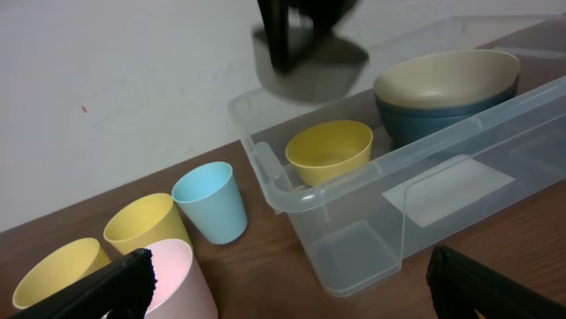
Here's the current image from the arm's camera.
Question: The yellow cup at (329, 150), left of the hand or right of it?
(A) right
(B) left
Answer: A

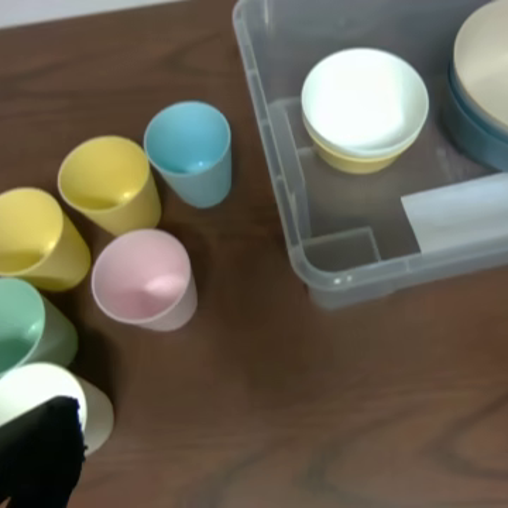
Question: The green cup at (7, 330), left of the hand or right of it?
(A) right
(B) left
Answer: B

